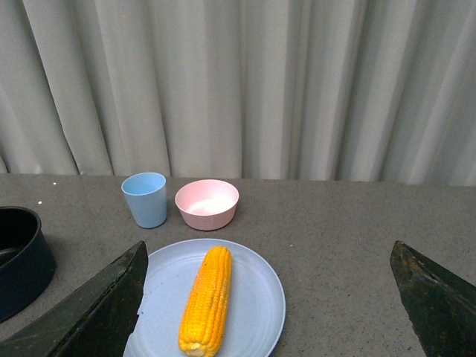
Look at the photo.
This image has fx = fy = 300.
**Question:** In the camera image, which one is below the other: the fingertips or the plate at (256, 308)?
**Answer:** the plate at (256, 308)

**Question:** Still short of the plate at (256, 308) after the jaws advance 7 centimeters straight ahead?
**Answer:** yes

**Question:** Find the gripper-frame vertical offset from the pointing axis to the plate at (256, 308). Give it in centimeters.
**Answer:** down: 27.0 centimeters

